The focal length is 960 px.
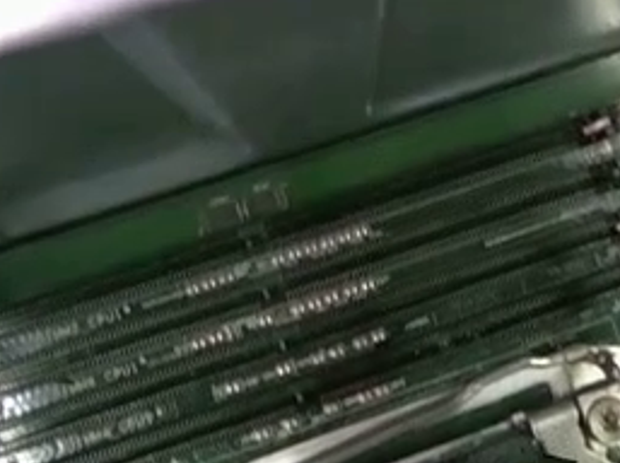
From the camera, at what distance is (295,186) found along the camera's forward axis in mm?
191

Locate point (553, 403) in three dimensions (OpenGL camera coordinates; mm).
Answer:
(47, -33, -183)

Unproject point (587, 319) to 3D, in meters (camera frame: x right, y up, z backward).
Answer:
(0.056, -0.018, -0.188)

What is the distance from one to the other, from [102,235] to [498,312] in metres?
0.078

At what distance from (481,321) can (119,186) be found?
73 millimetres

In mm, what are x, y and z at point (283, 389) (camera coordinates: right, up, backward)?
(-5, -30, -190)

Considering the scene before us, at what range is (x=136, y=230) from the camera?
19.2 centimetres

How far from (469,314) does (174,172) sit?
6.2cm

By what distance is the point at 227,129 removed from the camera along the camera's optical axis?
14.9 cm

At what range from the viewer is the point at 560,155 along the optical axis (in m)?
0.187

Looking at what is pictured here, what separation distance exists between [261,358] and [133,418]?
0.026 metres

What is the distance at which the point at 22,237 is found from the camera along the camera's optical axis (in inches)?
7.56

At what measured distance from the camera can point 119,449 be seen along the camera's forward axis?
192 millimetres

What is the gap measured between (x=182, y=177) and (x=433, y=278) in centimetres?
5.2

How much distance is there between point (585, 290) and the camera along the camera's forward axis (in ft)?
0.614

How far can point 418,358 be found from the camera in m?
0.189

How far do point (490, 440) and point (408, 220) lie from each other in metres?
0.045

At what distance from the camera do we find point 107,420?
191mm
